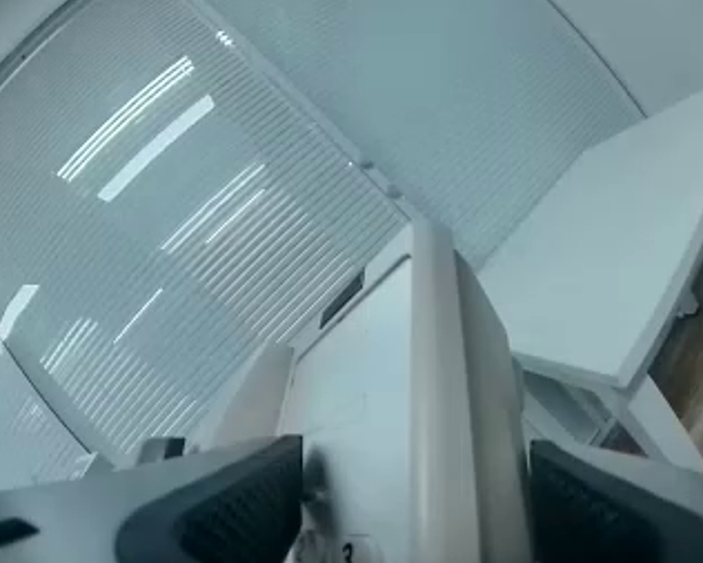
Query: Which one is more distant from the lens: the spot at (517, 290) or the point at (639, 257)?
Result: the spot at (517, 290)
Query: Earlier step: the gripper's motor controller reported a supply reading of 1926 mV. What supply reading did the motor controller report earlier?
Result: It reported a supply reading of 1926 mV.
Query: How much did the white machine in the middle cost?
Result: The photo doesn't show what it cost, so I can't tell.
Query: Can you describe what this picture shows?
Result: Between two dark gripper fingers is a white, box-like appliance, with glossy slatted panels behind it and a white flat-topped piece of furniture to the right.
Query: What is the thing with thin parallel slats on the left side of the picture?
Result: Ribbed or slatted panel
